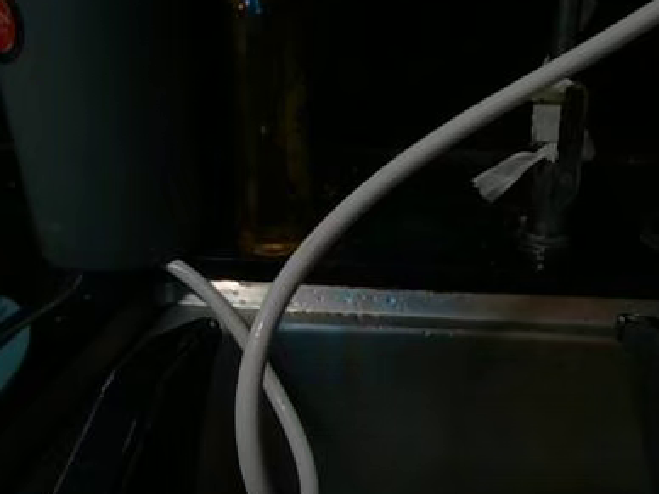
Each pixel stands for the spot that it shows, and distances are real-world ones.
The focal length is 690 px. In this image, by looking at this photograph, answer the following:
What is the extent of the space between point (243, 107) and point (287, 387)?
0.184m

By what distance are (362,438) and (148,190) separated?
215 millimetres

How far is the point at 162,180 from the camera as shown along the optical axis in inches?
17.43

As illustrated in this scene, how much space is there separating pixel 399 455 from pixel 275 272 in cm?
15.0

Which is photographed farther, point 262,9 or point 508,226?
point 508,226

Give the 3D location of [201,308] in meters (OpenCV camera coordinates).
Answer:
(-0.084, 0.040, 0.457)

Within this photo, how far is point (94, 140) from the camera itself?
415 mm

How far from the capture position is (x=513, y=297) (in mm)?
436

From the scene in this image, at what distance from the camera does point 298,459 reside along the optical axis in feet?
1.291

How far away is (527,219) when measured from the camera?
466 millimetres

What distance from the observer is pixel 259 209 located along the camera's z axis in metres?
0.470

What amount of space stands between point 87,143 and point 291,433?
21.1 centimetres

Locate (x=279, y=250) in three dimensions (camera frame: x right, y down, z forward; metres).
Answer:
(-0.034, 0.002, 0.479)

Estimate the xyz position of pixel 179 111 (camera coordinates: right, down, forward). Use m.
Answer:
(-0.095, -0.086, 0.439)

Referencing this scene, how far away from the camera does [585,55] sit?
0.318m

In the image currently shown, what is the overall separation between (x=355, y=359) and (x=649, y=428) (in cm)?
34.9

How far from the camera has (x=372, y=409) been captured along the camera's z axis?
45.3cm

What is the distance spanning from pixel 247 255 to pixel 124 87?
0.453 feet

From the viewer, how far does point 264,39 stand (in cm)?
41.8
